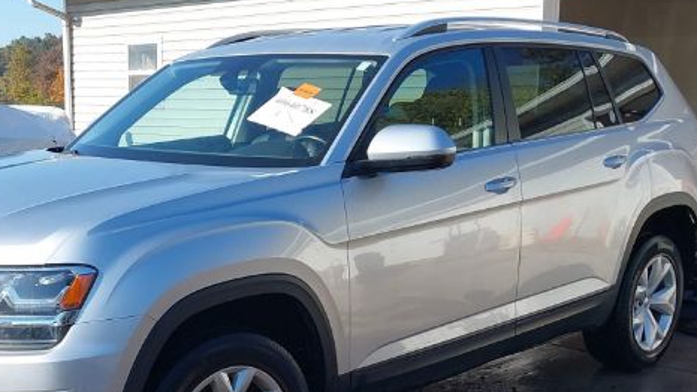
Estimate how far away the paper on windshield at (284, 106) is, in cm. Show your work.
Edge pixels: (247, 120), (331, 103)
Actual size ≈ 35.7 cm
Size in pixels = √((331 - 247)² + (120 - 103)²) = 86 px
Focal length ≈ 1010 px
Depth = focal length · actual size / size in pixels = 1010 · 35.7 / 86 = 419.3 cm
